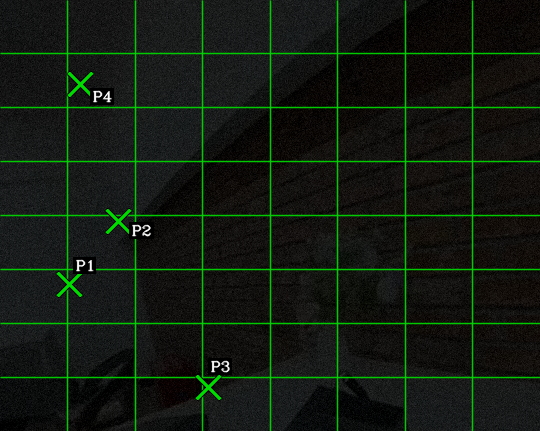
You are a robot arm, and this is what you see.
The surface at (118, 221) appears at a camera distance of 2.3 m.
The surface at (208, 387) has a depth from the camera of 1.5 m.
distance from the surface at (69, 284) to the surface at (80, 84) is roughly 2.1 m
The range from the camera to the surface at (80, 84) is 2.8 m.
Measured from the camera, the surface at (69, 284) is 2.3 m away.
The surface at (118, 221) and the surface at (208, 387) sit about 1.6 m from each other.
